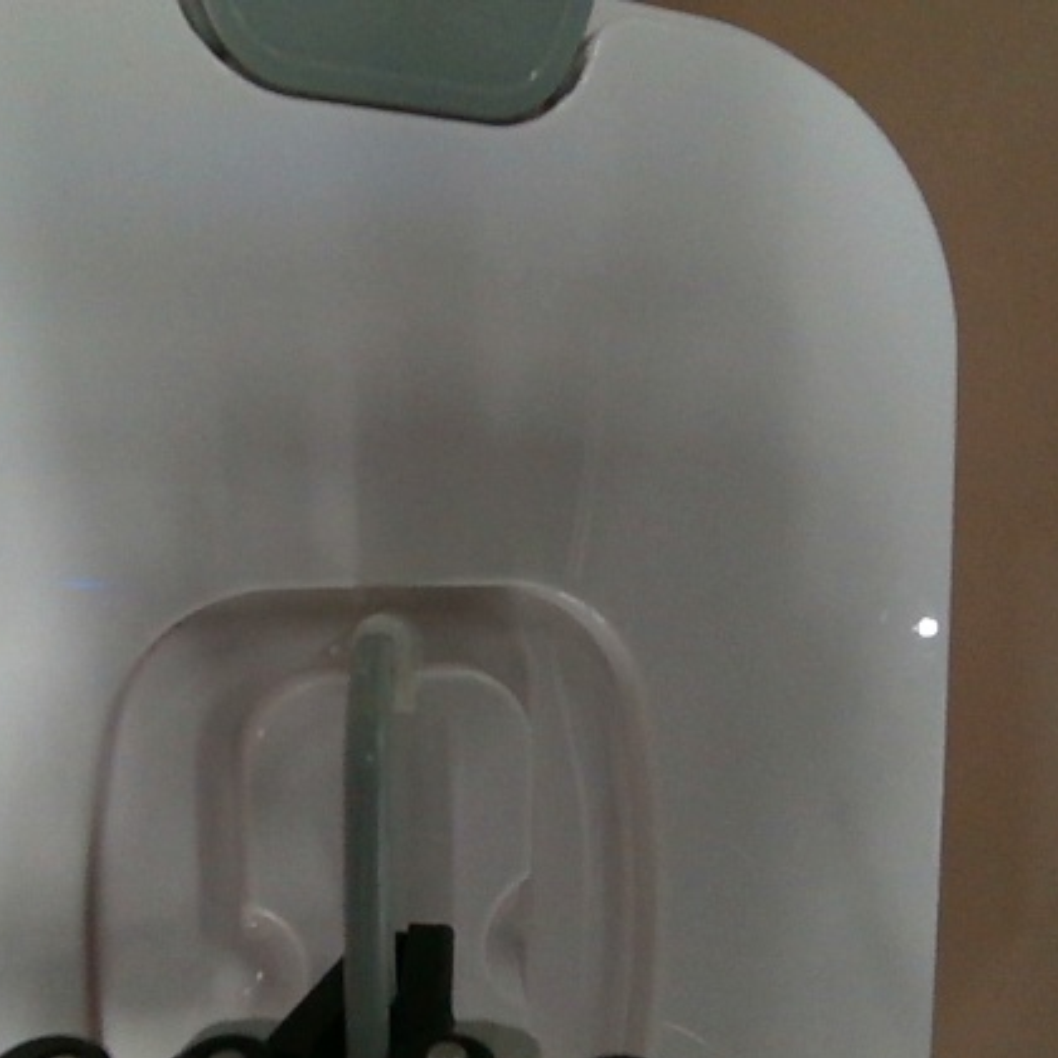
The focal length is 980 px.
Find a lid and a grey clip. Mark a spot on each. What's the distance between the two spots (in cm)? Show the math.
Lid: pixel (396, 379), depth ≈ 20.6 cm
Grey clip: pixel (389, 46), depth ≈ 20.0 cm
Difference across the image ≈ 6.7 cm
Depth difference = 20.6 - 20.0 = 0.6 cm
Total distance = √(difference across the image² + depth difference²) = √(6.7² + 0.6²) = 6.7 cm
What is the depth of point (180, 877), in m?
0.199
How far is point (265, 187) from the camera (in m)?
0.194
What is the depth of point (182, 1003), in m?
0.199
